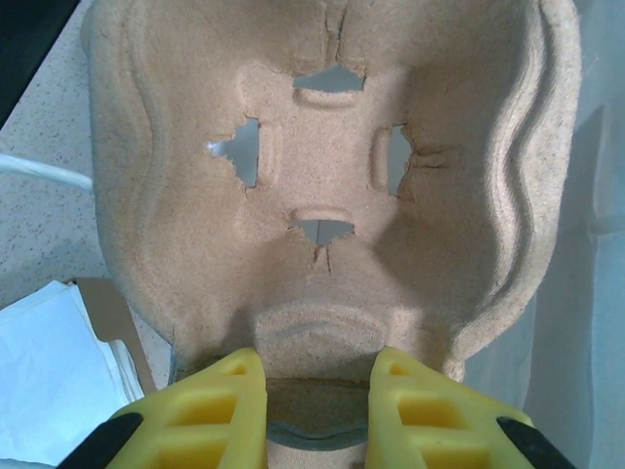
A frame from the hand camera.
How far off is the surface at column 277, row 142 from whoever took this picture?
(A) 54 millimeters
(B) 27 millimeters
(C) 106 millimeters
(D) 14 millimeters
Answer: C
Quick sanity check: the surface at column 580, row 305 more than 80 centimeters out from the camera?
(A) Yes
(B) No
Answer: B
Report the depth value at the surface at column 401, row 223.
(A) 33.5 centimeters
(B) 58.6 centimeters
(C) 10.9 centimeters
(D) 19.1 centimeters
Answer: C
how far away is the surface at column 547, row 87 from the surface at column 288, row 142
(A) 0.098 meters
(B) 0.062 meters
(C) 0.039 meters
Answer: B
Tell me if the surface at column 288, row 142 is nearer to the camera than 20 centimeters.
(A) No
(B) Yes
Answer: B
